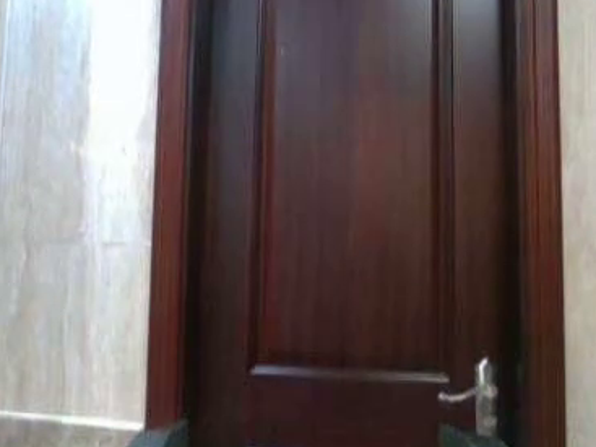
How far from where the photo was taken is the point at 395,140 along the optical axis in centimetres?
122.2

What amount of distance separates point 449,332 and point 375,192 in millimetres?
285

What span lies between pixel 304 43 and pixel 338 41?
8.2 cm

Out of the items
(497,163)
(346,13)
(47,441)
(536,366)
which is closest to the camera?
(536,366)

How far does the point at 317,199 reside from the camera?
48.15 inches

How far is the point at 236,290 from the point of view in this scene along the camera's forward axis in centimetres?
120.9

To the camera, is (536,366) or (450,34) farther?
(450,34)

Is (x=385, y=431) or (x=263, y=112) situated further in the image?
(x=263, y=112)

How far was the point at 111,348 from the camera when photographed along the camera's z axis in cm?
112.2

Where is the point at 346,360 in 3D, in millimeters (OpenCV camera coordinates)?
(111, 229, 1165)

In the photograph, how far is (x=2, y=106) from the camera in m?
1.235

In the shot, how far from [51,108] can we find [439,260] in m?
0.929

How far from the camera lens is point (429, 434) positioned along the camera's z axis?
1120mm

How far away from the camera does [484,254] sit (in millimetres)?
1161

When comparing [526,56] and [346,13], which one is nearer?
[526,56]

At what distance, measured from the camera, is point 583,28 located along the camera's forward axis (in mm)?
1114

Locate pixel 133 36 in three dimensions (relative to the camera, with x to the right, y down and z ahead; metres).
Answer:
(-0.378, -0.323, 1.224)

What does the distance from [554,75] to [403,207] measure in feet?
1.188

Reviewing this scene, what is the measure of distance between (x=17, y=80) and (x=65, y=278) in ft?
1.263

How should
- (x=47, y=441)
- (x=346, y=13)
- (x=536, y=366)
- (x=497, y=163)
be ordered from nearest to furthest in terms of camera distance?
(x=536, y=366) < (x=47, y=441) < (x=497, y=163) < (x=346, y=13)

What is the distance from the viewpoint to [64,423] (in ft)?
3.583

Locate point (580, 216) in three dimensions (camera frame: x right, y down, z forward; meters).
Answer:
(0.567, -0.009, 1.058)

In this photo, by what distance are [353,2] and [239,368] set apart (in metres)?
0.701
